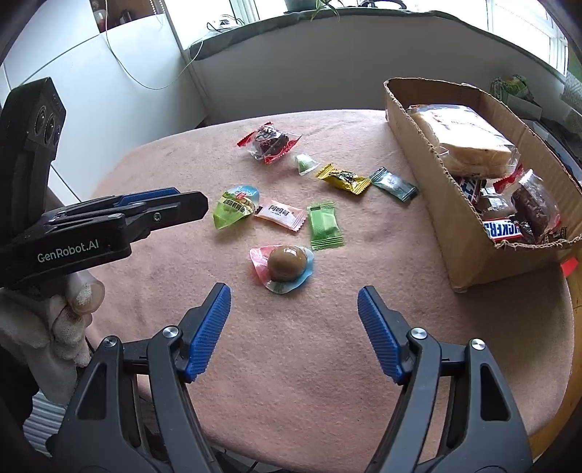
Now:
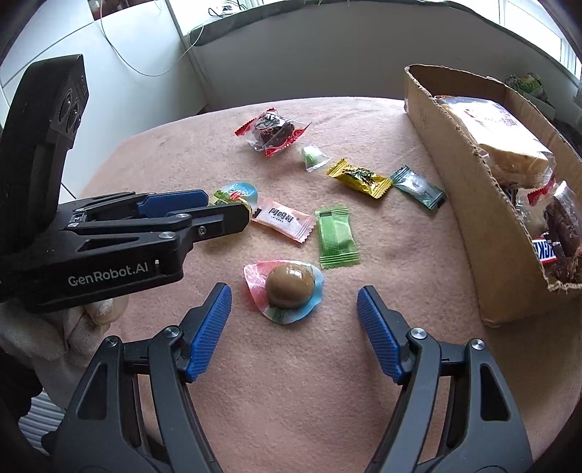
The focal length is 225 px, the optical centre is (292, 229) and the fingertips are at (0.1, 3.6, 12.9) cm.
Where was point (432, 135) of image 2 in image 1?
[404, 139]
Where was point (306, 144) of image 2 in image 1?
[299, 153]
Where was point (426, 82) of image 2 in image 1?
[401, 94]
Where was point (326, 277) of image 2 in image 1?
[316, 256]
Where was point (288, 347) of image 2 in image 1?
[287, 312]
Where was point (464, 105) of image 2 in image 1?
[433, 112]
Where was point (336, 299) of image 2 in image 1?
[324, 273]
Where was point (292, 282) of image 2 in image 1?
[289, 259]
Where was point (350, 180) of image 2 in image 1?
[335, 180]
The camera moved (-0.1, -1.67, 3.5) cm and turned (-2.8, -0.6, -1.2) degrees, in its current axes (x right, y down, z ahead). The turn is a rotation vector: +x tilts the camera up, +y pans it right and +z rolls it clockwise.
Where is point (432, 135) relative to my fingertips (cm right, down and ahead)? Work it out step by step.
In image 1: (404, 139)
Lens distortion: too large to triangulate
Depth ≈ 14.9 cm
Right of the camera ≈ 11.8 cm
Down from the camera ≈ -7.9 cm
Offset = (right, down, depth) - fingertips = (11.8, -7.9, 14.9) - (0.1, 3.6, 12.9) = (11.7, -11.5, 2.0) cm
Between the fingers? no
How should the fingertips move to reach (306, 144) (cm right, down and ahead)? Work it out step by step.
In image 1: (299, 153)
Lens distortion: small
Corrected for the turn = (299, 153) rotated by (2.8, 0.6, 1.2) degrees = (303, 141)
Disparity in x = 303 - 306 = -3 px, too small to triangulate
Depth ≈ 21.5 cm
Right of the camera ≈ 1.5 cm
Down from the camera ≈ -8.6 cm
Offset = (right, down, depth) - fingertips = (1.5, -8.6, 21.5) - (0.1, 3.6, 12.9) = (1.4, -12.2, 8.6) cm
Between the fingers? no
